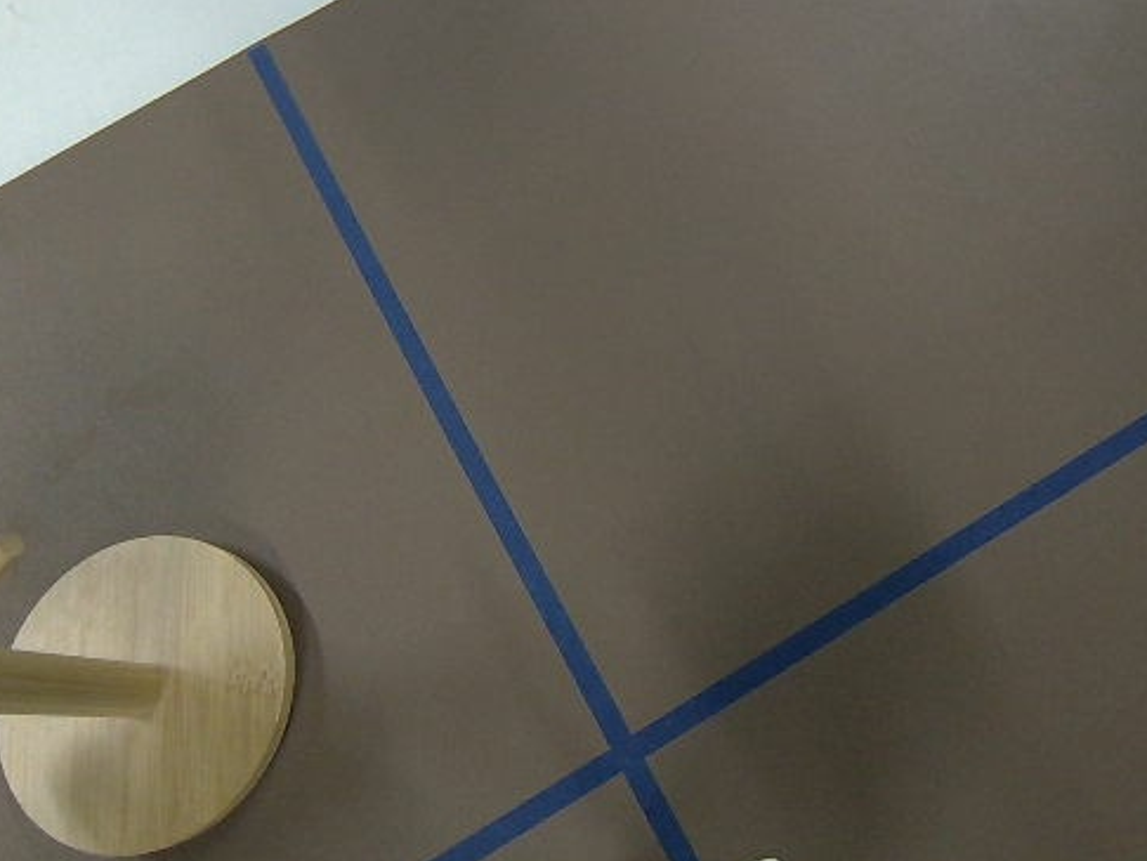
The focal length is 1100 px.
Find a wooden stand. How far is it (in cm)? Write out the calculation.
Pixel: (142, 689)
Edges: (8, 778), (280, 612)
Size in pixels = sqrt((280 - 8)**2 + (778 - 612)**2) = 319 px
Physical size ~ 13.0 cm
Distance = focal length * physical size / size in pixels = 1100 * 13.0 / 319 = 44.8 cm
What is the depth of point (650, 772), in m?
0.43
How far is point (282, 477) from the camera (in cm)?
49.1
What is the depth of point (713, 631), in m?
0.45
